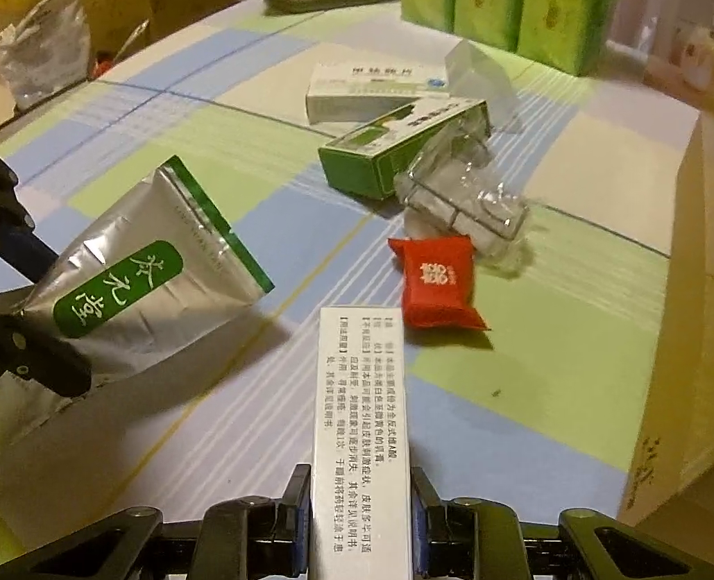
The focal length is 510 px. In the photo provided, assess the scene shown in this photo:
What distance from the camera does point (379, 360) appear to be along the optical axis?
0.469 ft

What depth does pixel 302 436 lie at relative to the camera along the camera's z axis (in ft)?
0.709

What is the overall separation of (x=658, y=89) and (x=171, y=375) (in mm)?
571

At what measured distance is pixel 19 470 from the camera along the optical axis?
197mm

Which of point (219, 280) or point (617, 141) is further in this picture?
point (617, 141)

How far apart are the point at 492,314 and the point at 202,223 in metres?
0.153

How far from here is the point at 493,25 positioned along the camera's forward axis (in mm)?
510

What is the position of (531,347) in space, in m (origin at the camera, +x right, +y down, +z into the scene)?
(0.089, 0.028, 0.253)

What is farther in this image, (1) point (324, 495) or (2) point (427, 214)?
(2) point (427, 214)

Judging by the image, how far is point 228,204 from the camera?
1.079ft

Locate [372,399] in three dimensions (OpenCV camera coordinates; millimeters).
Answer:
(4, 29, 135)

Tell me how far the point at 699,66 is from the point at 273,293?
1.676ft

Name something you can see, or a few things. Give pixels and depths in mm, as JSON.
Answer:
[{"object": "long white ointment box", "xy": [360, 430], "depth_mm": 129}]

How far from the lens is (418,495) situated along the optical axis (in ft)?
0.372

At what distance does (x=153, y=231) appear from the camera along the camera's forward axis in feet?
0.688

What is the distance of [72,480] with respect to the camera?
0.643 ft

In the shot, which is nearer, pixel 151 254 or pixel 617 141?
pixel 151 254

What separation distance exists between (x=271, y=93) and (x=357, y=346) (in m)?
0.356
